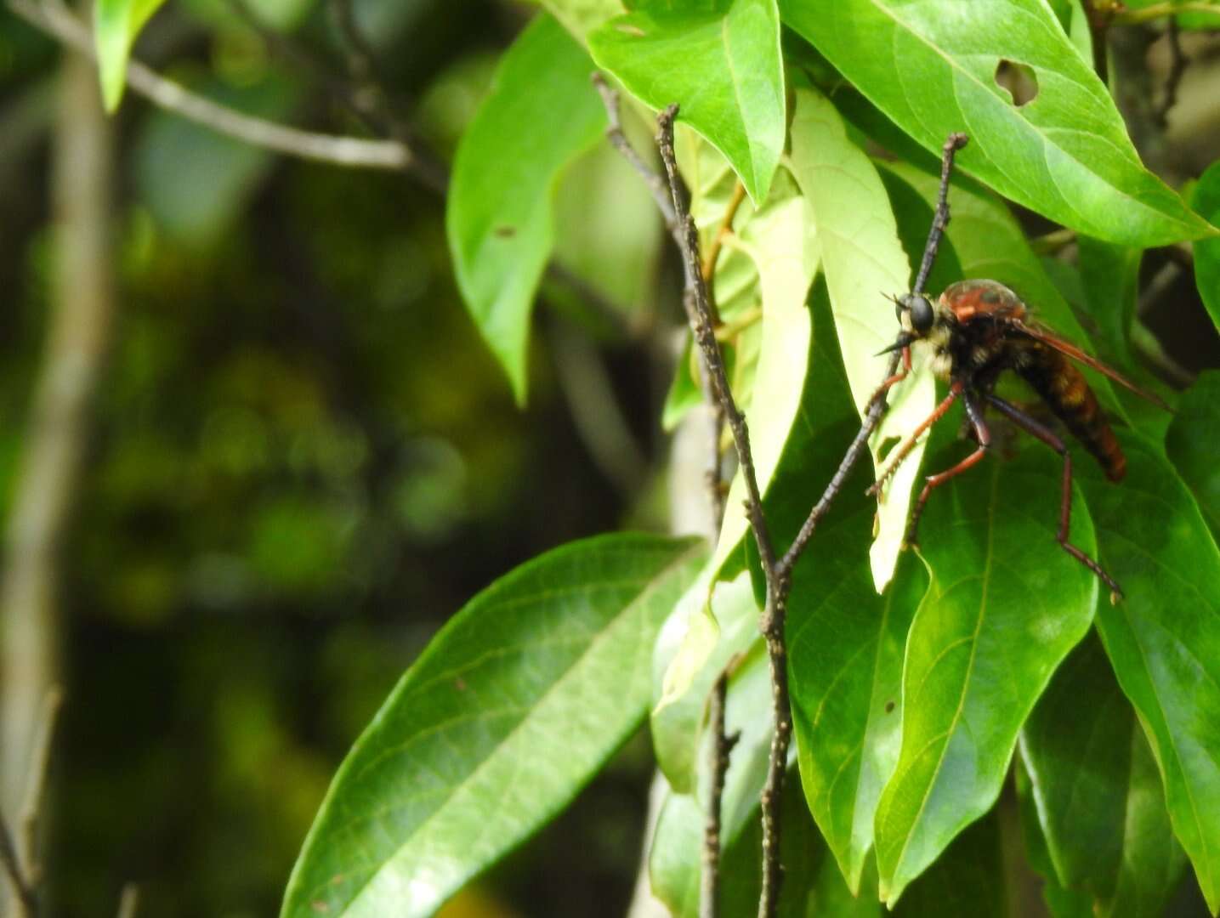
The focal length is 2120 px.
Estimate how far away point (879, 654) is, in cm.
23.3
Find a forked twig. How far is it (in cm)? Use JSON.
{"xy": [753, 497], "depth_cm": 22.3}
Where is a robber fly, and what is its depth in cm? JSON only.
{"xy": [975, 368], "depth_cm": 24.1}
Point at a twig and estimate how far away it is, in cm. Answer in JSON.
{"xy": [893, 361], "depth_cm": 23.2}
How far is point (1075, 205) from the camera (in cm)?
22.3
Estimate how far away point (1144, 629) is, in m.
0.232
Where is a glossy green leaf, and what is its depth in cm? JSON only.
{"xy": [860, 294], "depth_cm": 23.3}
